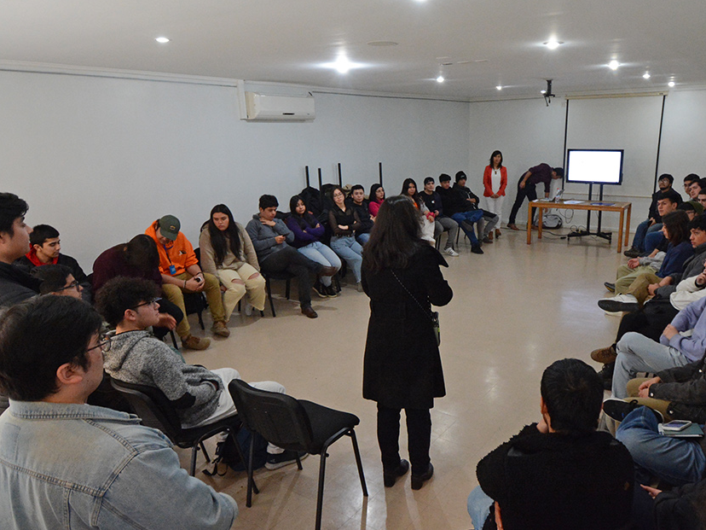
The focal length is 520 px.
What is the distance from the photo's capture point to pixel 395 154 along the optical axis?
944cm

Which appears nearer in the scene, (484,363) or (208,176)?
(484,363)

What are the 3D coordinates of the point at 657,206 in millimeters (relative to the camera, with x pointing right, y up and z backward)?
(3280, 636, -5177)

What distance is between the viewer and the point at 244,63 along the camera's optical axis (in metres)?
5.39

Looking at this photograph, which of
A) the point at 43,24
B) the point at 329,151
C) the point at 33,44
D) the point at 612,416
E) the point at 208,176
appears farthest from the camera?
the point at 329,151

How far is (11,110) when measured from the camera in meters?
5.22

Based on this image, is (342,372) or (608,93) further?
(608,93)

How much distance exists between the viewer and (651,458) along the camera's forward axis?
177 cm

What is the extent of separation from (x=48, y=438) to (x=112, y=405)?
1406 mm

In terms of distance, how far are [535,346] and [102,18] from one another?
369 centimetres

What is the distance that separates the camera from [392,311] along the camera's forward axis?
2.32 meters

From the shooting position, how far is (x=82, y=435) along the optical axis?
1115 millimetres

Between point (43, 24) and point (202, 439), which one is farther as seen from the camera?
point (43, 24)

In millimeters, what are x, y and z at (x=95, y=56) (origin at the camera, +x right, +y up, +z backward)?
(-2120, 1755, -4867)

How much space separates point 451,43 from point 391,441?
2988 millimetres

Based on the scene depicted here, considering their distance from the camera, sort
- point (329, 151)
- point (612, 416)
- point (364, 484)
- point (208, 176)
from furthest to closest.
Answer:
point (329, 151) > point (208, 176) > point (364, 484) > point (612, 416)

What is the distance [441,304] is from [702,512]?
4.96ft

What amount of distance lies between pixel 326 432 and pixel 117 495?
4.27 ft

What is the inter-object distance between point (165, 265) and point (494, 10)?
3.44 meters

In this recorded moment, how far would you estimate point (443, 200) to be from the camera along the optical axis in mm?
8403

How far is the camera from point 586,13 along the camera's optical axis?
9.54ft

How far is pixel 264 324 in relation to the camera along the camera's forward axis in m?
5.22

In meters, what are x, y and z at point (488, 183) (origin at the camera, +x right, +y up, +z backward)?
(2.51, 1.48, -9.22)
